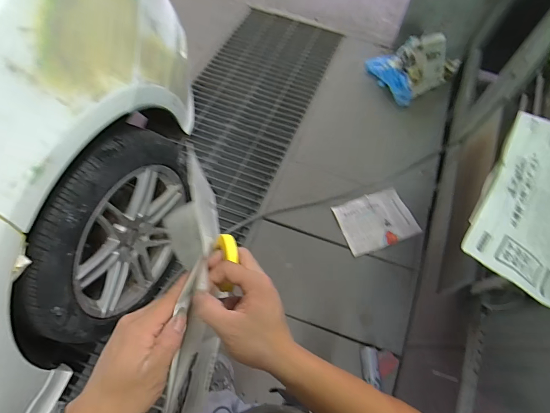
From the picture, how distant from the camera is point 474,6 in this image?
155.3cm

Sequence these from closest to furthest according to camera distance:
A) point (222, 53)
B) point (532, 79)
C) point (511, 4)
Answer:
point (532, 79) → point (511, 4) → point (222, 53)

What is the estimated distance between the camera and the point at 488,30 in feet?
5.11

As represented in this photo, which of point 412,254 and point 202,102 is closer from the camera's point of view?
point 412,254

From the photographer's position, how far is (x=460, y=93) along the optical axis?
1.70m

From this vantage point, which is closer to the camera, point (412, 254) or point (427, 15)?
point (412, 254)

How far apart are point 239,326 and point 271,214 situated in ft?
4.05

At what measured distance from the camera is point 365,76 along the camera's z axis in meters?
1.87

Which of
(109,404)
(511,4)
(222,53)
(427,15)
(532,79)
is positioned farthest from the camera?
(222,53)

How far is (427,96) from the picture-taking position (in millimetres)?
1781

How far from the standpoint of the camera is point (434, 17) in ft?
5.43

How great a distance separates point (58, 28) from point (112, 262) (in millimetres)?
644

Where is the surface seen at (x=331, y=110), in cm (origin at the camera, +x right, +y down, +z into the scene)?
(31.8, -52.8, 182.0)

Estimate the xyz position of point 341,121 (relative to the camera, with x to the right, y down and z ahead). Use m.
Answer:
(0.368, -0.453, 1.772)

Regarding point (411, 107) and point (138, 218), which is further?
point (411, 107)

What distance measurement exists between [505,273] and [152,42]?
0.99 m

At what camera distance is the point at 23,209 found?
67.8cm

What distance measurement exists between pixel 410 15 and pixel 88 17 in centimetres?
162.1

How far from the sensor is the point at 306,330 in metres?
1.43

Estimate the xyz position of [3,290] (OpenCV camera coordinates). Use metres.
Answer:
(-0.542, 0.172, 0.686)

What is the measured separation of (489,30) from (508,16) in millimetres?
108

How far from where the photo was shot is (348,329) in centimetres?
134.8

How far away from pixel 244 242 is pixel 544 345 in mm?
1132
